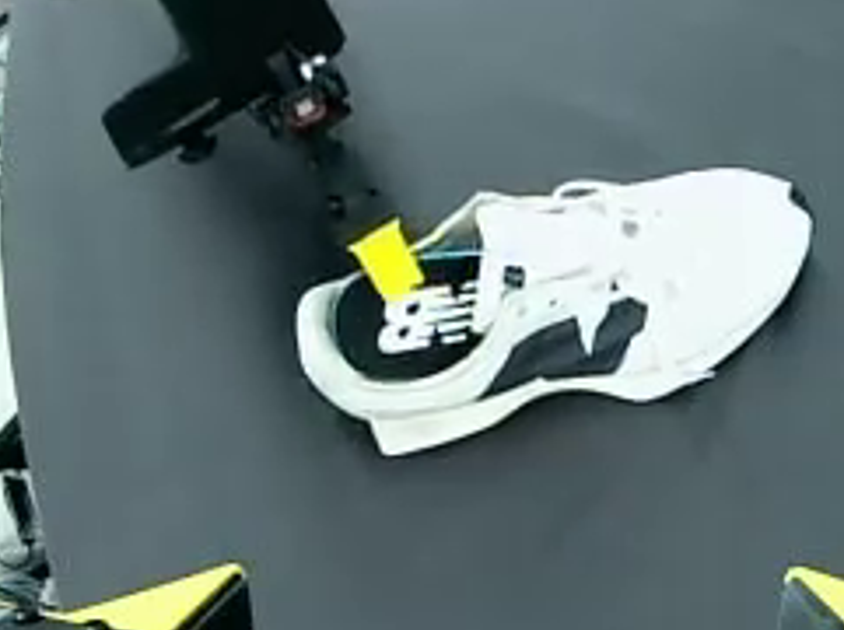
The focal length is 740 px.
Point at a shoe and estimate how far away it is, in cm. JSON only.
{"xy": [572, 299], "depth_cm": 35.9}
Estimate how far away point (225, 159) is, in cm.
54.5
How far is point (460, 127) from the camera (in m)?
0.51
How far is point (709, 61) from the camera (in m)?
0.50
